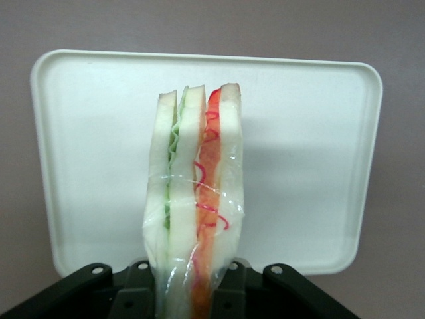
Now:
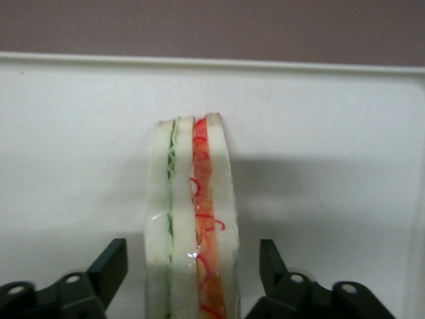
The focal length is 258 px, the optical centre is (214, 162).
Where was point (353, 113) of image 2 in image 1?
[313, 92]
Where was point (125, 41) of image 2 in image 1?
[159, 41]
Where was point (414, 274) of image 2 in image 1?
[352, 203]
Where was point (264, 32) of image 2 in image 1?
[253, 36]
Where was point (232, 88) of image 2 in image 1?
[231, 74]
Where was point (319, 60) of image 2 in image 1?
[290, 55]
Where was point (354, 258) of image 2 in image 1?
[312, 193]
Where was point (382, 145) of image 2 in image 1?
[332, 114]
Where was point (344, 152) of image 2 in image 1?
[306, 119]
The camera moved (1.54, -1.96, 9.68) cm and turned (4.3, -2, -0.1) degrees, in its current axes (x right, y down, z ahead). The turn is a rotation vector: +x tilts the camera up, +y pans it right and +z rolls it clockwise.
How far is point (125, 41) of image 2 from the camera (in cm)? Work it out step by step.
Same point in image 1: (159, 41)
Lens distortion: small
With the camera's turn undone = (159, 41) rotated by (-4.3, 2, 0.1) degrees = (170, 64)
Parallax in x = 170 − 125 = 45 px
Pixels from centre = 170 − 214 = -44 px
Depth = (focal length × move right − pixels from centre × move ahead) ÷ parallax = (258 × 1.54 − (-44) × 9.68) ÷ 45 = (397.32 − (-425.92)) ÷ 45 = 823.24 ÷ 45 = 18.3 cm
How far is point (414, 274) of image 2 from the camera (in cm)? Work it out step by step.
Same point in image 1: (352, 203)
Lens distortion: small
With the camera's turn undone = (352, 203) rotated by (-4.3, 2, 0.1) degrees = (366, 224)
Parallax in y = 224 − 274 = -50 px
Pixels from centre = 224 − 162 = 62 px
Depth = (focal length × move down − pixels from centre × move ahead) ÷ parallax = (258 × (-1.96) − 62 × 9.68) ÷ (-50) = (-505.68 − 600.16) ÷ (-50) = -1105.84 ÷ (-50) = 22.1 cm
